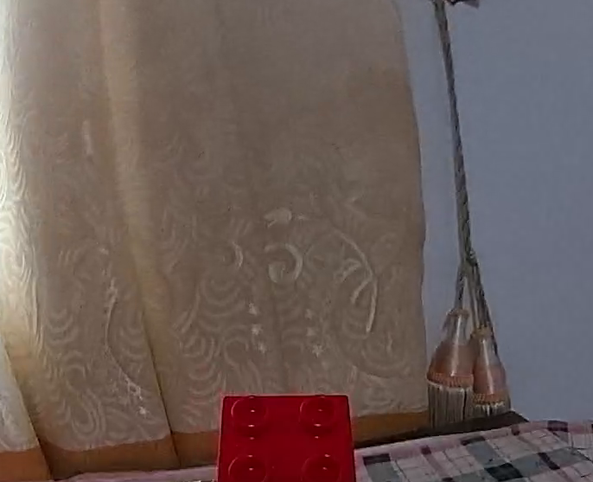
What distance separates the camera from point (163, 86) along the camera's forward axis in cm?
33.4

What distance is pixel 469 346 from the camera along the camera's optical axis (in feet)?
1.483

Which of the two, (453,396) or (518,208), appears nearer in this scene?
(453,396)

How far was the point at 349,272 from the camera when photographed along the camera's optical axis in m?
0.379

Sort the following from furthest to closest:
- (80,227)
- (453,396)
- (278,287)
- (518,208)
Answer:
(518,208), (453,396), (278,287), (80,227)

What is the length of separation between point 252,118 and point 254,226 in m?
0.073

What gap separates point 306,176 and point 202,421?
0.194 metres

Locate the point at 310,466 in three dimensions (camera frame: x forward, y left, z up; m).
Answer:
(0.105, -0.003, -0.047)

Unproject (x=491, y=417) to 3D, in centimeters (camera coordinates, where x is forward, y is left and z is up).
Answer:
(43.1, -17.5, -15.0)

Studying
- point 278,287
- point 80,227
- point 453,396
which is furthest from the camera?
point 453,396

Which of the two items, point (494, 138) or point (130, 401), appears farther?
point (494, 138)

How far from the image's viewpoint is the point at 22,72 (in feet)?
1.070

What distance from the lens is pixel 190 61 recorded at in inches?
13.16

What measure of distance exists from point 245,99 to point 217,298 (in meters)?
0.138

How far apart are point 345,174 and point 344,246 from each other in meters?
0.051

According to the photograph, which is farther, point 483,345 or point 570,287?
point 570,287

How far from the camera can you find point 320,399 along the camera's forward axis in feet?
0.396

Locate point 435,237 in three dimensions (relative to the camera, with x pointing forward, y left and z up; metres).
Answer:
(0.449, -0.119, 0.006)

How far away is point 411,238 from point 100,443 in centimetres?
27.9

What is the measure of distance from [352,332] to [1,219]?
10.72 inches

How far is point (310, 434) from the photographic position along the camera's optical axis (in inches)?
4.46

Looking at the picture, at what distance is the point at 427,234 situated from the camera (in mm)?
447

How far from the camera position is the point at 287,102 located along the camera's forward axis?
0.353 m
